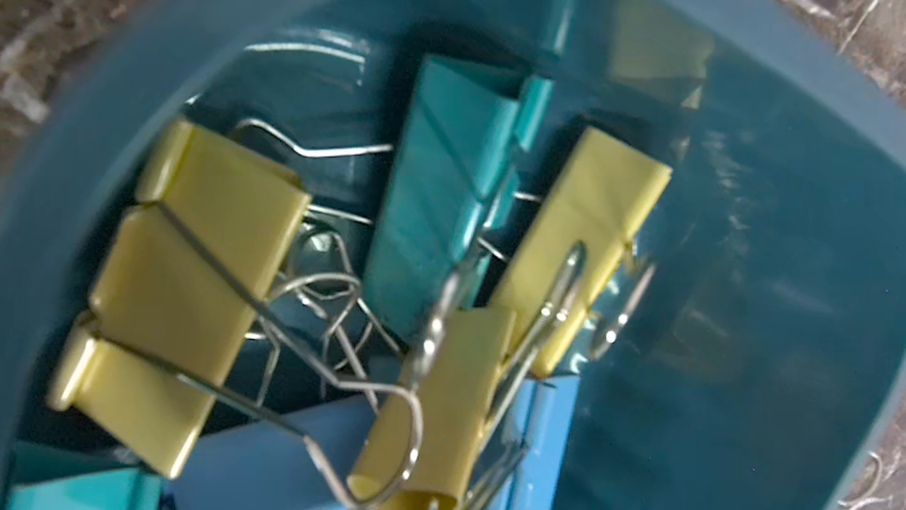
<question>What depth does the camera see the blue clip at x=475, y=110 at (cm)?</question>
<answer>It's roughly 11.2 centimetres from the lens.</answer>
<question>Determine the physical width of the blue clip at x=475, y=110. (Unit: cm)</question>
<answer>I'd estimate 2.2 centimetres.</answer>
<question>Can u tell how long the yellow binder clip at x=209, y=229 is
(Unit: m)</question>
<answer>It comes to about 0.050 metres.</answer>
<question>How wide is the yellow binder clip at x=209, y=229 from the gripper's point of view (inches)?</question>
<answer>My estimate is 1.0 inches.</answer>
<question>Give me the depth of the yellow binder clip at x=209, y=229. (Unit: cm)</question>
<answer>Estimated at 10.2 centimetres.</answer>
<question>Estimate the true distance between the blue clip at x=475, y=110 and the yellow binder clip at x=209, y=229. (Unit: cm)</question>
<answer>About 4.9 centimetres apart.</answer>
